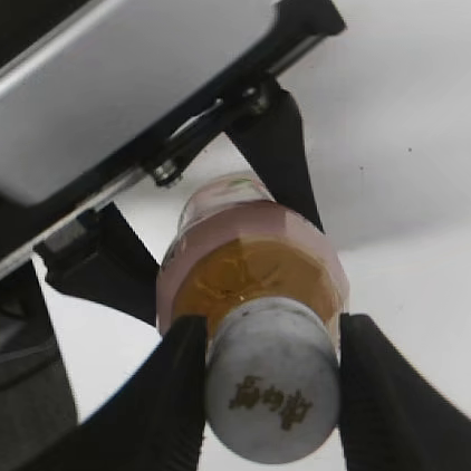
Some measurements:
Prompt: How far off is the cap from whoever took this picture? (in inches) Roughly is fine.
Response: Around 4 inches

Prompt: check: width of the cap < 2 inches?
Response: Yes

